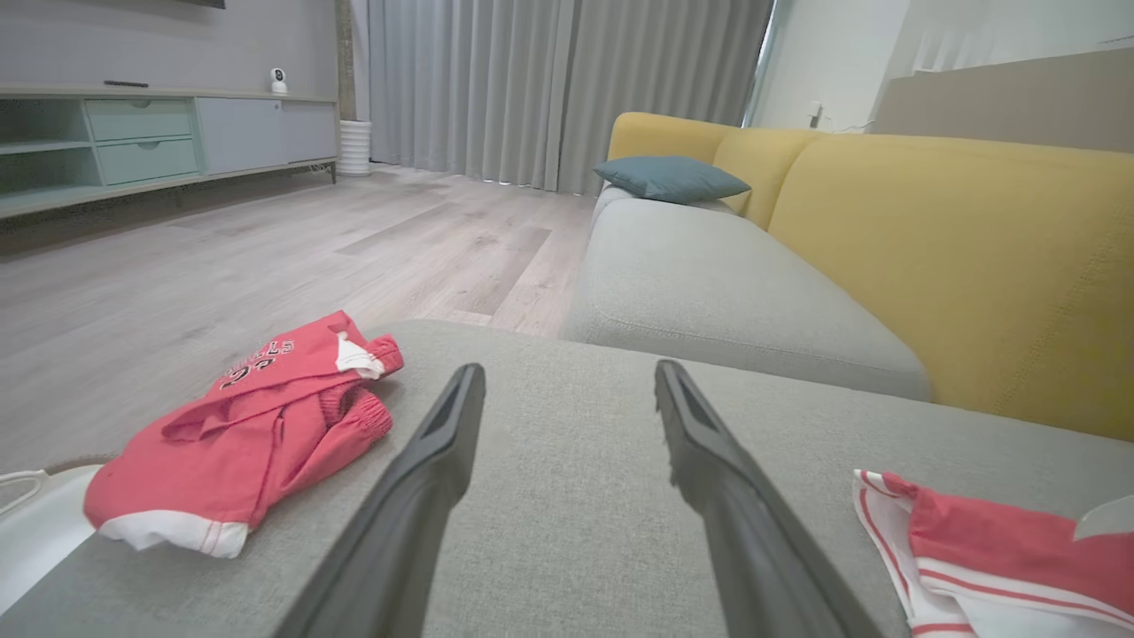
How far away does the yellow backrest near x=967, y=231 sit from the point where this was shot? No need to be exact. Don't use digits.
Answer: six hundred seventy-two millimetres
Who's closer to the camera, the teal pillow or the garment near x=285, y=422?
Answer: the garment
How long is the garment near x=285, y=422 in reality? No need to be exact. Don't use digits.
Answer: one hundred ninety-six millimetres
